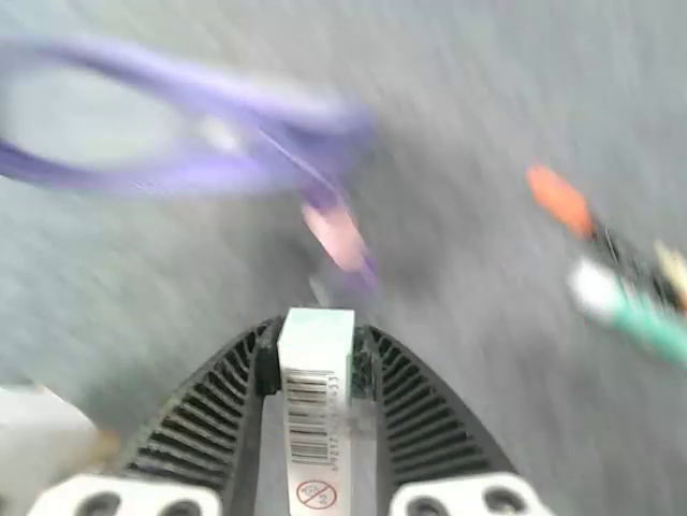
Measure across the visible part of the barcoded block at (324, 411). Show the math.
Real size ≈ 1.6 cm
Endpoints: (283, 411), (348, 411)
Size in the image = 348 − 283 = 65 px
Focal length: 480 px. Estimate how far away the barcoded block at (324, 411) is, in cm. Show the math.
Depth = focal length × real size ÷ size in the image = 480 × 1.6 ÷ 65 = 11.8 cm
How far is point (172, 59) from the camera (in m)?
0.36
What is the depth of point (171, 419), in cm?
8.9
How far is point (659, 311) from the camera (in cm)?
29.6
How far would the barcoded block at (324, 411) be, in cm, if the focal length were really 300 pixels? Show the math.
Depth = focal length × real size ÷ size in the image = 300 × 1.6 ÷ 65 = 7.4 cm
